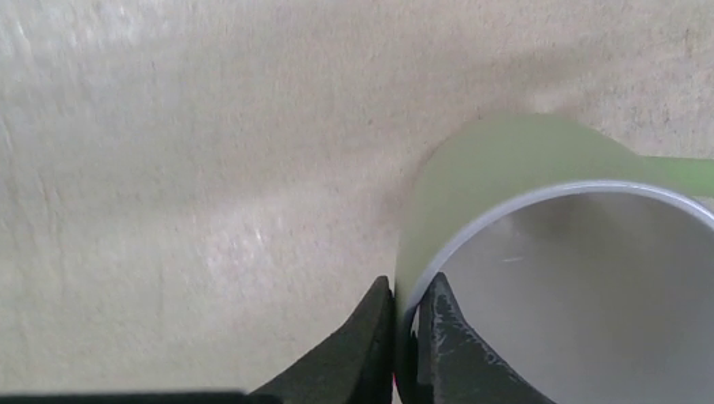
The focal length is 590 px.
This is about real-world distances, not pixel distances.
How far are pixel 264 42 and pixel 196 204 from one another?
6.2 centimetres

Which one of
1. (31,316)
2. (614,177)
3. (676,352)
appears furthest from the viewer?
(31,316)

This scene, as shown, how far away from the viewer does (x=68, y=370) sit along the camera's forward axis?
0.236 m

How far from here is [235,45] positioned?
199mm

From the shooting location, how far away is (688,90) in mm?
212

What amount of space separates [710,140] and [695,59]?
0.035 metres

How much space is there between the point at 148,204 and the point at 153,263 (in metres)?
0.022

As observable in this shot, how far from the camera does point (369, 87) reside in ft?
0.675

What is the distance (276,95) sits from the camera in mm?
205

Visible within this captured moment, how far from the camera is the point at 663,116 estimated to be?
0.708 ft

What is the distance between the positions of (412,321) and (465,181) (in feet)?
0.123

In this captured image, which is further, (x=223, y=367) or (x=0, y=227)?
(x=223, y=367)

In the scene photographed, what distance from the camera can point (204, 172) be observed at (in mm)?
213

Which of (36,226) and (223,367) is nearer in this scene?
(36,226)

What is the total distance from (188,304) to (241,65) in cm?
9.1

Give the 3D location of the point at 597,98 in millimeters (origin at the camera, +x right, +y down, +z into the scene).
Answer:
(92, -40, 212)

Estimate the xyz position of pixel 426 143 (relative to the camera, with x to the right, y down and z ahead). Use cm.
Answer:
(2.6, -2.2, 21.4)

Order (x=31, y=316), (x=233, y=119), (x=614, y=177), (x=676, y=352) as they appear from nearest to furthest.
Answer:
1. (x=614, y=177)
2. (x=676, y=352)
3. (x=233, y=119)
4. (x=31, y=316)

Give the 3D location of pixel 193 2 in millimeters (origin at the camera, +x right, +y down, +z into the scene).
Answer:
(-51, -64, 194)

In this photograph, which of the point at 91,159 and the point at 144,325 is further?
the point at 144,325

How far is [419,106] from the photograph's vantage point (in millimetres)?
209

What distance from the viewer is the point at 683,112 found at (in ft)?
0.708
